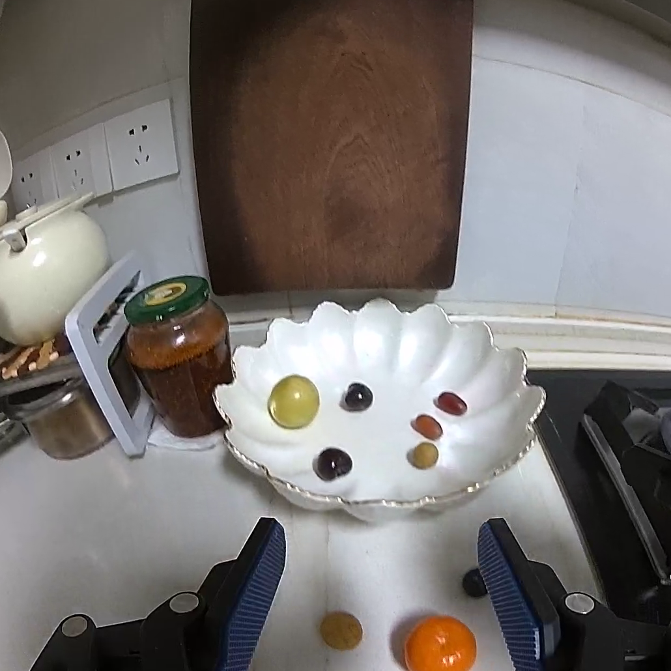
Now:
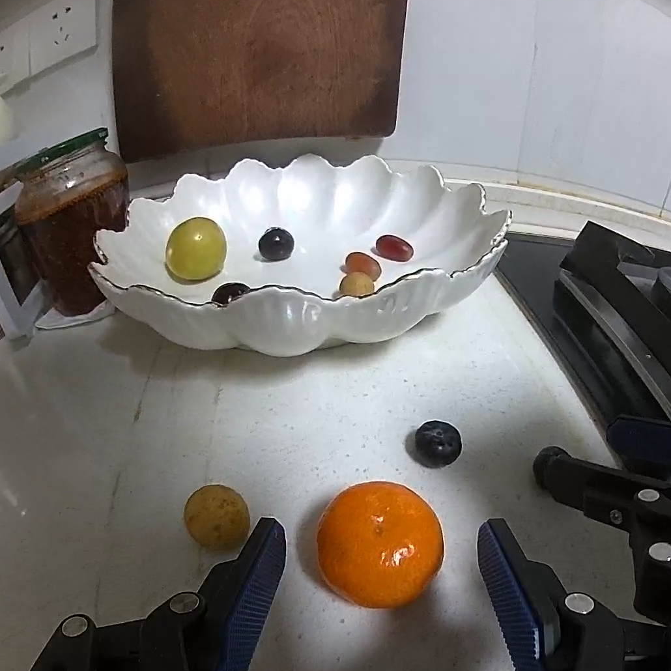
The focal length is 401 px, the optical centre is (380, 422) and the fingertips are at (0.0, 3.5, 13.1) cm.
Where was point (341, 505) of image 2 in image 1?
[421, 632]
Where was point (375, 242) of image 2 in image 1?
[436, 396]
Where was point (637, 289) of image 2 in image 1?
[637, 445]
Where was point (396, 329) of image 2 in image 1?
[457, 499]
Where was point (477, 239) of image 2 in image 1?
[519, 403]
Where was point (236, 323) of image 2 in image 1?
[340, 496]
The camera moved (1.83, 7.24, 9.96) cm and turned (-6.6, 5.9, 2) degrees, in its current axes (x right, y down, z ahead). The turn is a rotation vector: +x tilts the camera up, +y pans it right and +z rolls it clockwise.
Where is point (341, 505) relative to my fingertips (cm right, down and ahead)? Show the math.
Match in image 1: (421, 632)
Lens distortion: too large to triangulate
Estimated depth ≈ 13.2 cm
Right of the camera = (x - centre x) × depth / focal length = (341 - 380) × 13.2 / 401 = -1.3 cm
Down from the camera = (y - centre y) × depth / focal length = (505 - 422) × 13.2 / 401 = 2.7 cm
Offset = (right, down, depth) - fingertips = (-1.3, 2.7, 13.2) - (0.0, 3.5, 13.1) = (-1.3, -0.8, 0.1) cm
Between the fingers? yes
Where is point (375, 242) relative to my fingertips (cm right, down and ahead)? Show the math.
Match in image 1: (436, 396)
Lens distortion: too large to triangulate
Estimated depth ≈ 32.0 cm
Right of the camera ≈ -0.4 cm
Down from the camera ≈ -15.5 cm
Offset = (right, down, depth) - fingertips = (-0.4, -15.5, 32.0) - (0.0, 3.5, 13.1) = (-0.4, -19.0, 18.9) cm
Between the fingers? no
